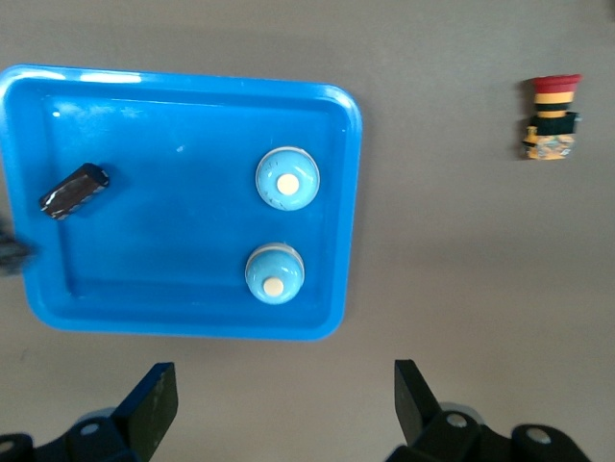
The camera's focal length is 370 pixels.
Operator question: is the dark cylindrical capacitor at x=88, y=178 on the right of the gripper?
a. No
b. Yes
a. No
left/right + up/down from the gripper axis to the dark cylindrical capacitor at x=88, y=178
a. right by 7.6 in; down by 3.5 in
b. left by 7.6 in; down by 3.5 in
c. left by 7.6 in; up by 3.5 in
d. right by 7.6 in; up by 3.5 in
c. left by 7.6 in; up by 3.5 in
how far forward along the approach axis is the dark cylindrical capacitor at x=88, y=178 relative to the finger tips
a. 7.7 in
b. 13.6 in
a. 7.7 in
